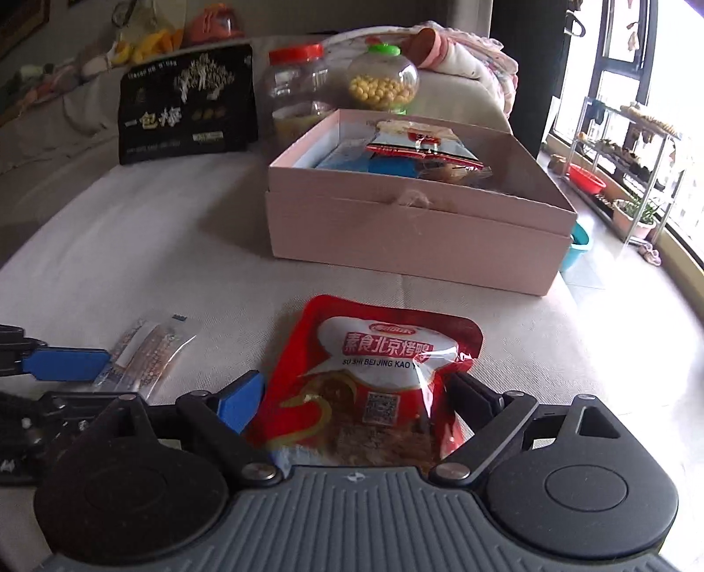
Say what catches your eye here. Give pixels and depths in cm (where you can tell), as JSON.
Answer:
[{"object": "red pouch", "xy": [387, 365], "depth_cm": 12.6}, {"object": "open pink box", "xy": [409, 247], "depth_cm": 20.1}, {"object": "snack bar", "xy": [144, 352], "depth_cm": 16.0}, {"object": "teal basin", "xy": [578, 247]}]

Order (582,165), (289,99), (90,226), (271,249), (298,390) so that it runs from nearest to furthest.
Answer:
(298,390)
(271,249)
(90,226)
(289,99)
(582,165)

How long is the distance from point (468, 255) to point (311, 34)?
1058 mm

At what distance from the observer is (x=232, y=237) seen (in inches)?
9.83

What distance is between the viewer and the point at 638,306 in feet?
3.590

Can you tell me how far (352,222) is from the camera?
0.646 feet

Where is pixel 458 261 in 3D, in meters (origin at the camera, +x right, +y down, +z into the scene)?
(0.065, -0.023, 0.201)

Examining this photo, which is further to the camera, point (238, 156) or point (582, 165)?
point (582, 165)

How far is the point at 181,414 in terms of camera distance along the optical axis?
79 mm

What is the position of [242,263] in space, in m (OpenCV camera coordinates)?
(-0.081, -0.024, 0.225)

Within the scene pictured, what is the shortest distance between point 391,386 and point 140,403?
0.088m

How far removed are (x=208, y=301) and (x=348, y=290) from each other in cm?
9.1

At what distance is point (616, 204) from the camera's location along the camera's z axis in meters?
1.600

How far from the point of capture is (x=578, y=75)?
6.751 feet

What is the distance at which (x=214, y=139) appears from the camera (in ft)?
1.278

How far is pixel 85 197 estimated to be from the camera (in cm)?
32.5

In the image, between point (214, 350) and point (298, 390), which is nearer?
point (298, 390)

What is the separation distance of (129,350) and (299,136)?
0.295m
